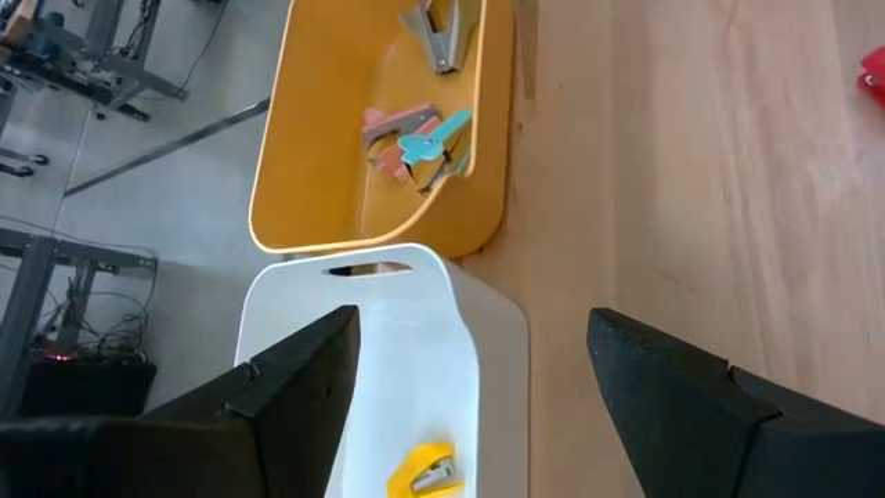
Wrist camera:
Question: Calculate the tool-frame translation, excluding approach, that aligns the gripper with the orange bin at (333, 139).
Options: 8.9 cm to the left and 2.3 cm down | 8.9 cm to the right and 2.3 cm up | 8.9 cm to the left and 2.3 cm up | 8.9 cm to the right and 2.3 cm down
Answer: 8.9 cm to the left and 2.3 cm up

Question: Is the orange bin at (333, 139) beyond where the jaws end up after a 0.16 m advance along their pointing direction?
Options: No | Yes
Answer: Yes

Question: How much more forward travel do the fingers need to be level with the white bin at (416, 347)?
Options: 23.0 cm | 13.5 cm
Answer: 13.5 cm

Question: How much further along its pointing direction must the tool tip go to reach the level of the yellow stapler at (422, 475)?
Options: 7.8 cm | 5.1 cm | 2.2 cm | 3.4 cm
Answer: 7.8 cm

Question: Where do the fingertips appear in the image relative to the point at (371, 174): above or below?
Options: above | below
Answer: below

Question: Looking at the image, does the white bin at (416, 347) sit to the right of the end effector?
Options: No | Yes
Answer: No

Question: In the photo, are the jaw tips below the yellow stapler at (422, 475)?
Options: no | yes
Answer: no

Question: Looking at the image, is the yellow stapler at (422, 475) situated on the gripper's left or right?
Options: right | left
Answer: left

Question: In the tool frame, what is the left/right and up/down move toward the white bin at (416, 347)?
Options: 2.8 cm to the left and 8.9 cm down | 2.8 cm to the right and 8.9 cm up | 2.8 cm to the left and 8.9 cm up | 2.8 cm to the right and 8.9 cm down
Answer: 2.8 cm to the left and 8.9 cm down

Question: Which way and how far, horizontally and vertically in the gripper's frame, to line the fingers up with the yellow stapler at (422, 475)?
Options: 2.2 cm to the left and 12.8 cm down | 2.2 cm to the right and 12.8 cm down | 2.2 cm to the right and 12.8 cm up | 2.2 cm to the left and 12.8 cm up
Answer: 2.2 cm to the left and 12.8 cm down

